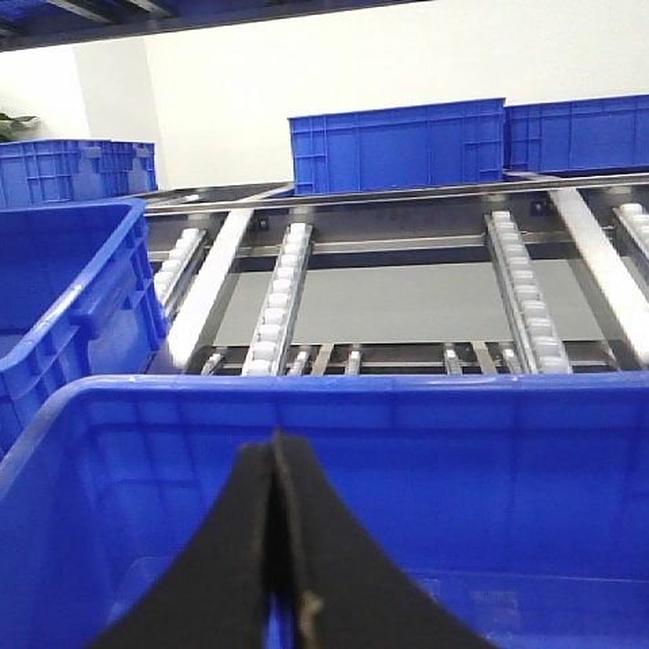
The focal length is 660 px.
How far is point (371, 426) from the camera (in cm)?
40.8
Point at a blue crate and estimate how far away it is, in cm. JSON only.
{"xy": [431, 145], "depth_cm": 139.2}
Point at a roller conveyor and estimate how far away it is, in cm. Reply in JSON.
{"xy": [594, 223], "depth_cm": 89.9}
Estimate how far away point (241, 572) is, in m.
0.075
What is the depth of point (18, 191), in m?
1.536
